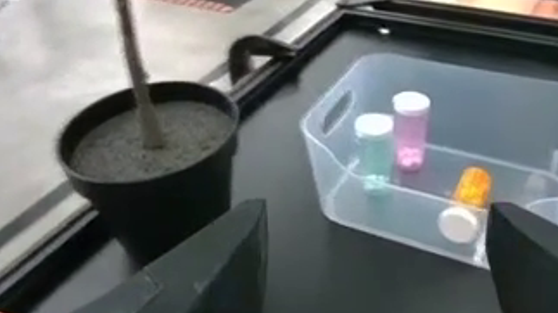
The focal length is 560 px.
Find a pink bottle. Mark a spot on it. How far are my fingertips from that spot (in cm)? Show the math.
Where the fingertips would meet: pixel (381, 224), depth ≈ 11.0 cm
Pink bottle: pixel (412, 102), depth ≈ 44.2 cm
Forward = object depth - fingertip depth = 44.2 - 11.0 = 33.2 cm
Right of the fingertips ≈ 5.5 cm
Down from the fingertips ≈ -3.7 cm
Total distance = √(forward² + right² + down²) = √(33.2² + 5.5² + (-3.7)²) = 33.9 cm
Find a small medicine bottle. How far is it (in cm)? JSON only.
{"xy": [460, 225], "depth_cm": 36.8}
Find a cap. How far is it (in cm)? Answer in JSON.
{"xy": [372, 123], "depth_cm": 42.2}
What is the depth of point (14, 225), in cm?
165.0
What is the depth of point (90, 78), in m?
2.363
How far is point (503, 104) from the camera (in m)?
0.452
